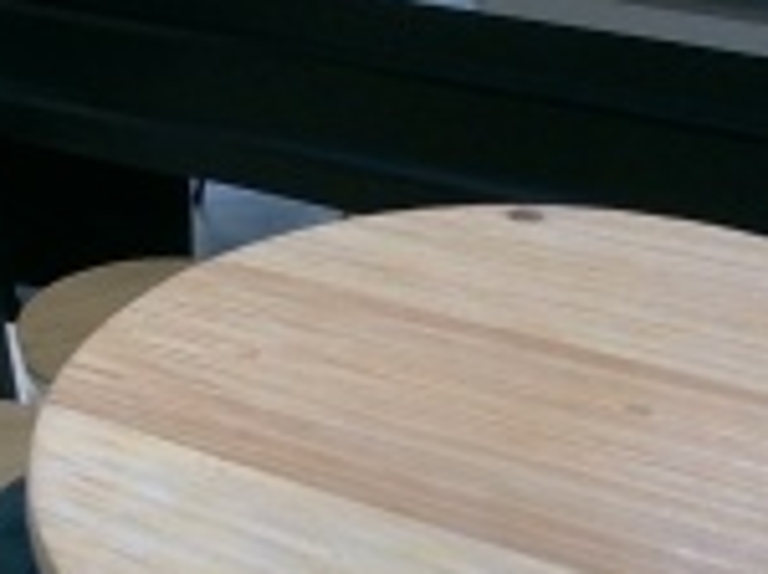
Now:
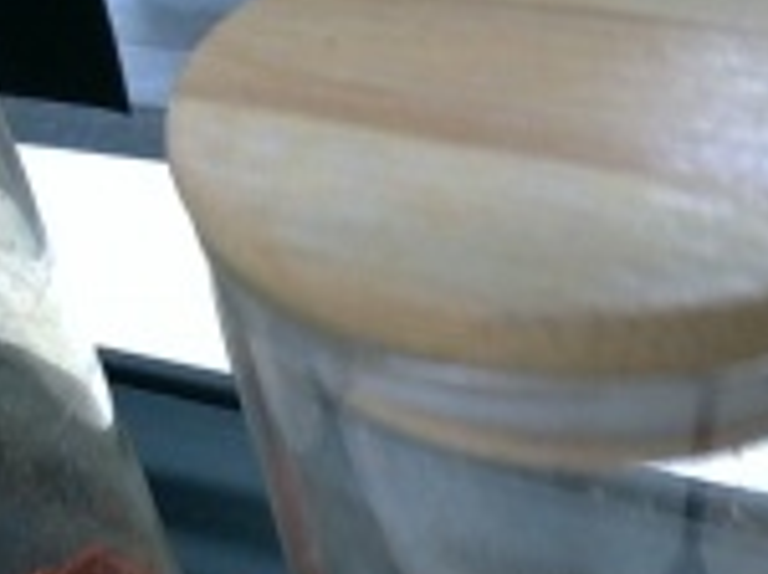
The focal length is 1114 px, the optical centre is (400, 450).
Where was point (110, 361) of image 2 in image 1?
hidden
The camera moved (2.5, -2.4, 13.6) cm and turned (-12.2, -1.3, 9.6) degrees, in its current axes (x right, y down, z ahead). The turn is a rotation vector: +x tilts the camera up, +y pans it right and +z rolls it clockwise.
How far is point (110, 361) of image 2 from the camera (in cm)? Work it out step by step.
Match in image 1: hidden, so can't triangulate
Depth by eye ≈ 30.4 cm
